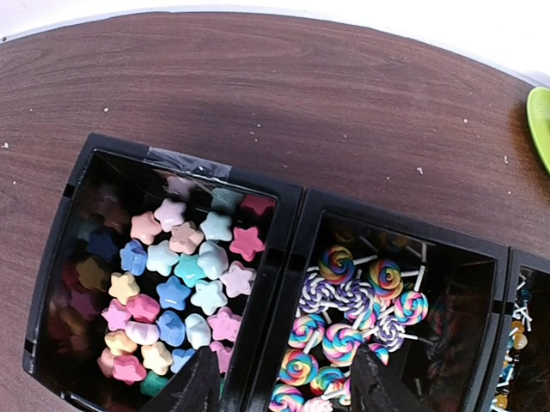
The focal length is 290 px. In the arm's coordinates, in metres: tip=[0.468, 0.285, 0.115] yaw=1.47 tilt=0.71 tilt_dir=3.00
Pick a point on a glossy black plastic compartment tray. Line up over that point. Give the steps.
Glossy black plastic compartment tray: at (187, 166)
Where the gripper would land: (282, 345)
Gap right in the image ≈ -0.047 m
Gap up in the image ≈ 0.087 m
Image right, in the arm's axes = (cos(yaw), sin(yaw)) = (cos(1.47), sin(1.47)) = (0.101, 0.995)
Image up, in the arm's axes = (-sin(yaw), cos(yaw)) = (-0.995, 0.101)
Move = gap right × image right + gap up × image up = -0.047 × (0.101, 0.995) + 0.087 × (-0.995, 0.101) = (-0.091, -0.038) m
New position = tip + move = (0.468, 0.285) + (-0.091, -0.038) = (0.377, 0.247) m
Distance to move = √((-0.091)² + (-0.038)²) = 0.099 m
Lined up already (within 0.02 m)? 0.099 ≥ 0.02, so no
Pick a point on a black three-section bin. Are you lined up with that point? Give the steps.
Black three-section bin: at (121, 179)
Where the gripper would land: (282, 345)
Gap right in the image ≈ -0.103 m
Gap up in the image ≈ 0.093 m
Image right, in the arm's axes = (cos(yaw), sin(yaw)) = (cos(1.47), sin(1.47)) = (0.101, 0.995)
Image up, in the arm's axes = (-sin(yaw), cos(yaw)) = (-0.995, 0.101)
Move = gap right × image right + gap up × image up = -0.103 × (0.101, 0.995) + 0.093 × (-0.995, 0.101) = (-0.103, -0.093) m
New position = tip + move = (0.468, 0.285) + (-0.103, -0.093) = (0.365, 0.192) m
Distance to move = √((-0.103)² + (-0.093)²) = 0.139 m
Lined up (within 0.02 m)? 0.139 ≥ 0.02, so no
